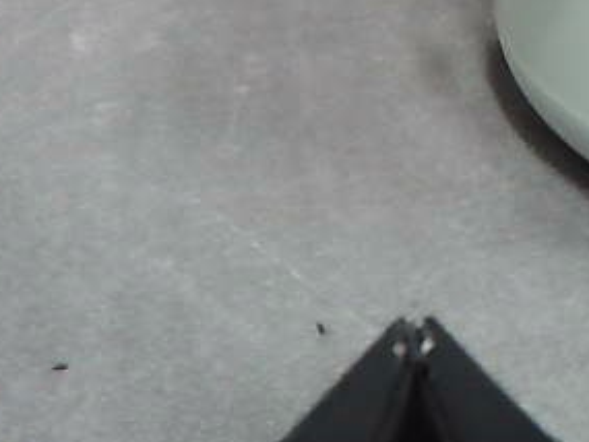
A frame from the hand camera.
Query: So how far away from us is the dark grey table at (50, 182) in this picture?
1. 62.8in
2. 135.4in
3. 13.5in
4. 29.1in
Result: 3.
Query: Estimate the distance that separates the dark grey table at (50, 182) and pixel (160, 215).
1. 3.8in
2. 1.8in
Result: 2.
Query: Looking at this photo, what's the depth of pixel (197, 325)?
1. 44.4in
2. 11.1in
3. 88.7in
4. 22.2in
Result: 2.
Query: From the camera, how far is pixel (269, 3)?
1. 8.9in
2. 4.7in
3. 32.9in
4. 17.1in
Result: 4.
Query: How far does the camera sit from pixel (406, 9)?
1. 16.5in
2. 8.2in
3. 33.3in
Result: 1.
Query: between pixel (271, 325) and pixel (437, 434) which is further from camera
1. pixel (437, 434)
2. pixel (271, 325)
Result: 2.
